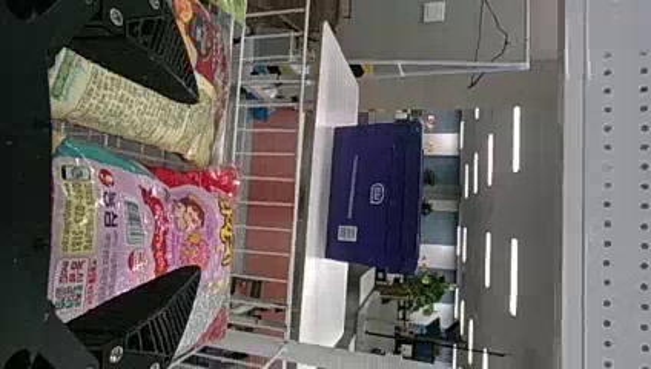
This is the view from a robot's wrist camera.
1. What distance is the pink bag @ (114, 222) from the camera at? (in cm)
18.7
2. How far away from the viewer does the beige bag @ (138, 108) sit? (in cm)
22.0
3. Point (627, 319) — depth? (in cm)
26.6
4. Which one is closer up, point (439, 183) or point (581, 172)?
point (581, 172)
5. Say the depth of point (60, 197). (in cm)
16.3
6. Depth of point (429, 314) from the viewer? (in cm)
767.2
7. Along the viewing direction, how far away is point (57, 83)? (in cm)
16.9
8. What's the depth to point (375, 159)? (in cm)
118.8
